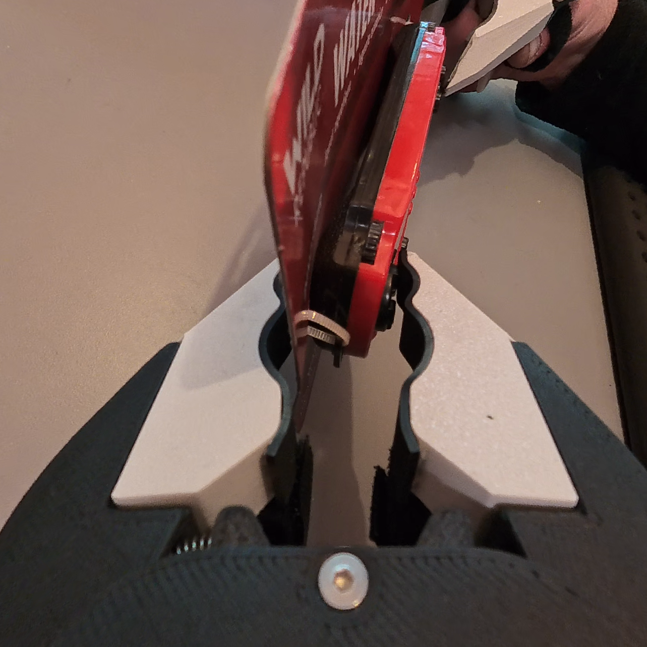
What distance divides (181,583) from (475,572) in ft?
0.117

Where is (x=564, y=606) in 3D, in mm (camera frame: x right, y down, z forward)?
(28, 32, 48)

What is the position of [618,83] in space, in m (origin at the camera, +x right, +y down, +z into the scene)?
(0.220, -0.181, 0.277)

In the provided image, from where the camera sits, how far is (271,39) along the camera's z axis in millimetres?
243

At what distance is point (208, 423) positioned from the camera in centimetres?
7.7

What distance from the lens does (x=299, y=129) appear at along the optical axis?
0.068m

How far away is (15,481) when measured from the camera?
0.134 m

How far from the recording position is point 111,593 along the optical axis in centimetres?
5.2

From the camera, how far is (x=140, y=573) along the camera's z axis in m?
0.054

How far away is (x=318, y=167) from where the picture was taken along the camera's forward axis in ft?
0.269

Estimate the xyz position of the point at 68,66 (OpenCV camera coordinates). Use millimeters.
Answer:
(-115, -119, 185)

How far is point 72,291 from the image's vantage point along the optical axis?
0.513ft

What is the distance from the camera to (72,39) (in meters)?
0.190
